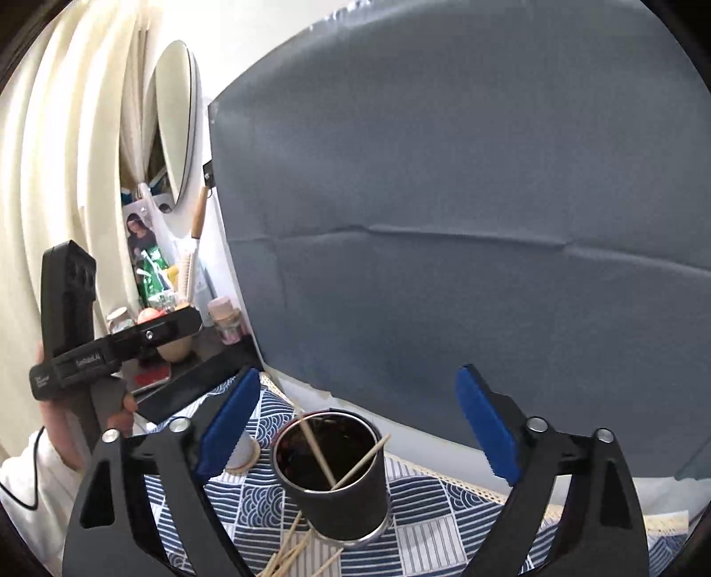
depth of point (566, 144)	14cm.
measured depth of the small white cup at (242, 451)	34cm.
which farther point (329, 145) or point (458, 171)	Point (329, 145).
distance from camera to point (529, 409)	25cm.
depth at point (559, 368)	21cm.
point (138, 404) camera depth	40cm.
